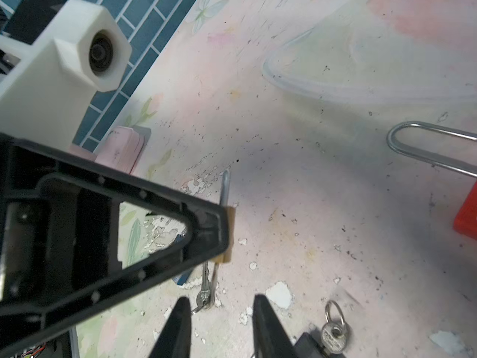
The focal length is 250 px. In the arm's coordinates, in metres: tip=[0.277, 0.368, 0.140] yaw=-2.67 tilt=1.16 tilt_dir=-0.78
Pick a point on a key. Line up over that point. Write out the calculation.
Key: pixel (334, 331)
Going straight down, the gripper lands at: (319, 324)
Gap right in the image ≈ 0.010 m
Gap up in the image ≈ -0.005 m
Image right, in the arm's axes = (cos(yaw), sin(yaw)) = (cos(-2.67), sin(-2.67)) = (-0.891, -0.454)
Image up, in the arm's axes = (-sin(yaw), cos(yaw)) = (0.454, -0.891)
Move = gap right × image right + gap up × image up = 0.010 × (-0.891, -0.454) + (-0.005) × (0.454, -0.891) = (-0.011, 0.000) m
Goal = tip + move = (0.277, 0.368) + (-0.011, 0.000) = (0.266, 0.368) m
Distance to move = √((-0.011)² + 0.000²) = 0.011 m
Lined up to begin with (within 0.02 m)? 0.011 < 0.02, so yes
